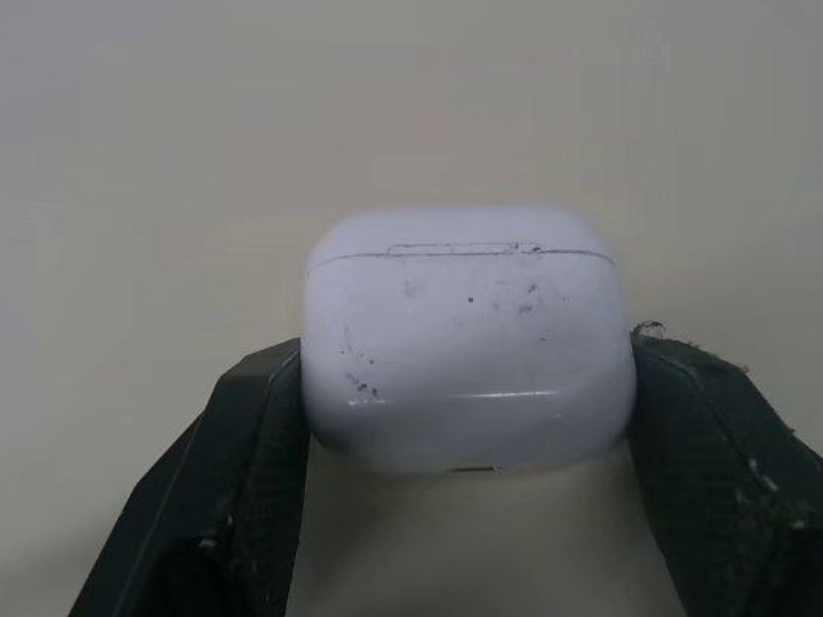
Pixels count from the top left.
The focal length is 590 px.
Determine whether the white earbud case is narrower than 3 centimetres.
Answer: no
